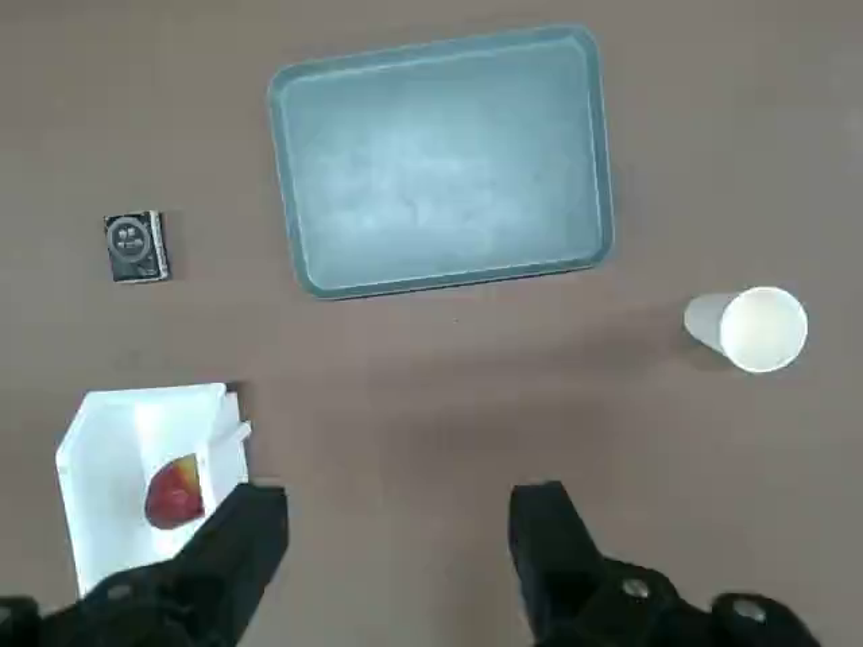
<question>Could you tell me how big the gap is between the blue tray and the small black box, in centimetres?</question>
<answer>13.4</answer>
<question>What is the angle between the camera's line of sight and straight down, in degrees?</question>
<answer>7</answer>
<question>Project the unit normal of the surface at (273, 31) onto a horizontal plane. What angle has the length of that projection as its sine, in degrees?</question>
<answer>0</answer>
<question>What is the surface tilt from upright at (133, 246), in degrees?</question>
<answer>85</answer>
